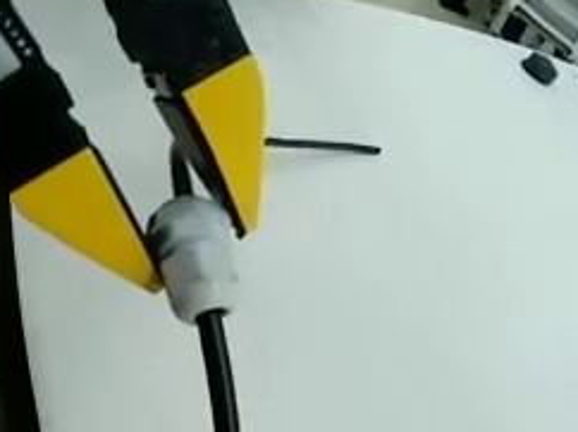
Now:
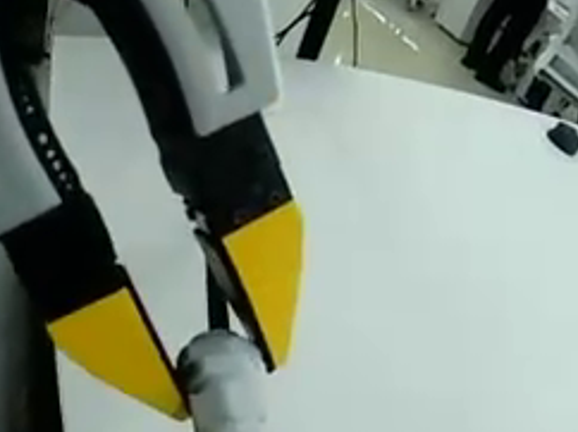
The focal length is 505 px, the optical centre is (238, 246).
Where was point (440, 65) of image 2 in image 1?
[414, 1]
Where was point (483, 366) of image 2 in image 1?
[459, 286]
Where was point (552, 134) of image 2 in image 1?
[526, 64]
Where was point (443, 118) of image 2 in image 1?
[414, 44]
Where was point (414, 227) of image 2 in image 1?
[385, 149]
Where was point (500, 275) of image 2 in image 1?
[474, 198]
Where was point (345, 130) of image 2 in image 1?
[313, 54]
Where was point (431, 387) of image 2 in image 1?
[406, 307]
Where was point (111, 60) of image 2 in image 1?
out of view
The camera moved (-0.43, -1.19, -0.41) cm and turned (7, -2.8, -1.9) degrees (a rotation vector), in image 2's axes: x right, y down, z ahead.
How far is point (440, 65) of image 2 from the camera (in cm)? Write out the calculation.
In image 1: (414, 1)
Lens distortion: too large to triangulate
Depth by eye ≈ 318.9 cm
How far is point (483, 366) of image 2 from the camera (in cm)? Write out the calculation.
In image 1: (459, 286)
Lens distortion: too large to triangulate
Depth by eye ≈ 33.7 cm
